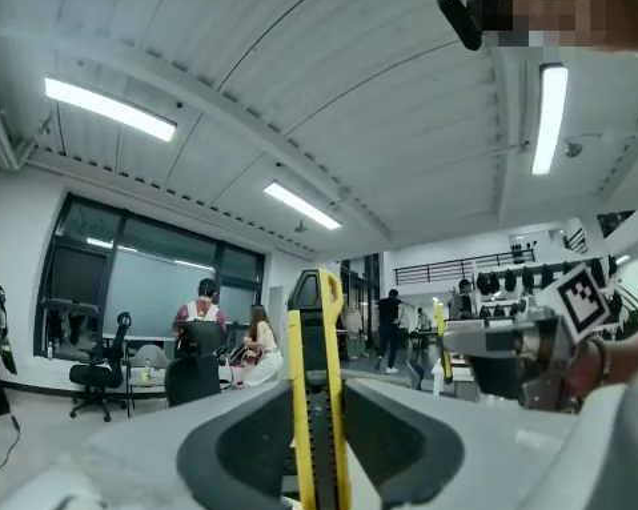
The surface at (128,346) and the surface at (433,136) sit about 4.53 m from each other.
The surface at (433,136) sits 1.66 m from the camera.
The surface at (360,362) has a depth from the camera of 4.12 m.
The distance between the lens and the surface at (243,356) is 2.93 m.
